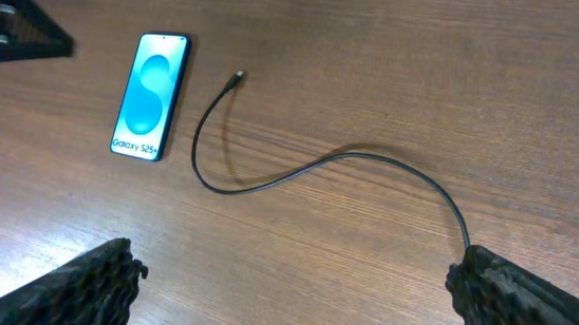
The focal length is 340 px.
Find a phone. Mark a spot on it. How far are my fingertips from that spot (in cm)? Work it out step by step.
Where the fingertips would meet: at (298, 259), depth ~ 9.5 cm
Phone: at (160, 61), depth ~ 42.8 cm
Forward = object depth - fingertip depth = 42.8 - 9.5 = 33.3 cm
Right of the fingertips ~ -17.4 cm
Down from the fingertips ~ -12.5 cm
Straight-line distance = sqrt(forward**2 + right**2 + down**2) = sqrt(33.3**2 + (-17.4)**2 + (-12.5)**2) = 39.6 cm
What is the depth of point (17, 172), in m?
0.468
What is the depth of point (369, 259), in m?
0.323
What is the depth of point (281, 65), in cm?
39.0
